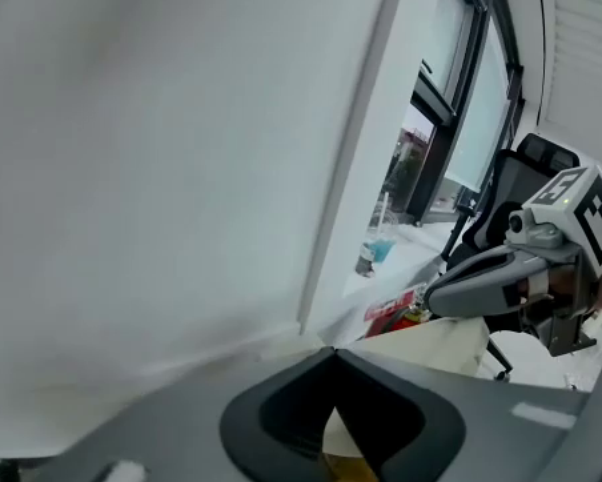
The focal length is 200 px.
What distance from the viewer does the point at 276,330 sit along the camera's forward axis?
1.258ft

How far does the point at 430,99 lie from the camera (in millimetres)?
667

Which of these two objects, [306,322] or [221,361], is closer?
[221,361]

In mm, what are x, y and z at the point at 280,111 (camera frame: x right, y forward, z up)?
(-26, 201, 141)

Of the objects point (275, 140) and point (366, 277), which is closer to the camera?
point (275, 140)

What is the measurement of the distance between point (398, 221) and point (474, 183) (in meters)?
1.577

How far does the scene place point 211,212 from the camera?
0.217 m

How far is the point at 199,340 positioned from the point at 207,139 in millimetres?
284

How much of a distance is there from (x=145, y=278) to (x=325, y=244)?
251 millimetres

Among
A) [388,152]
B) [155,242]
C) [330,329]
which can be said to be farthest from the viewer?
[330,329]

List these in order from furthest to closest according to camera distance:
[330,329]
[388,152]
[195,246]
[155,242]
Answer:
[330,329], [388,152], [195,246], [155,242]

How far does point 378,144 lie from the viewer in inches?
10.64

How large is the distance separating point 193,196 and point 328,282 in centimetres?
27.0

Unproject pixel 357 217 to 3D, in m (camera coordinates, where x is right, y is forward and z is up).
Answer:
(0.094, 0.325, 0.040)

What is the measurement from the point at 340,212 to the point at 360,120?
0.438 ft

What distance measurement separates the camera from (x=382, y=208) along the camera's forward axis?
523 mm

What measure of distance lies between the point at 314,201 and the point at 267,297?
0.575 feet

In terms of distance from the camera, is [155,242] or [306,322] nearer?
[155,242]

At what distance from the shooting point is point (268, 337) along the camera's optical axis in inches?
14.69

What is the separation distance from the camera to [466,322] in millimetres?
123

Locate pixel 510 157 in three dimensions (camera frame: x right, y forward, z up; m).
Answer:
(1.028, 0.651, 0.449)

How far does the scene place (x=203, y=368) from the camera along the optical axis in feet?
1.000

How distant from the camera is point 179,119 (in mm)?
157
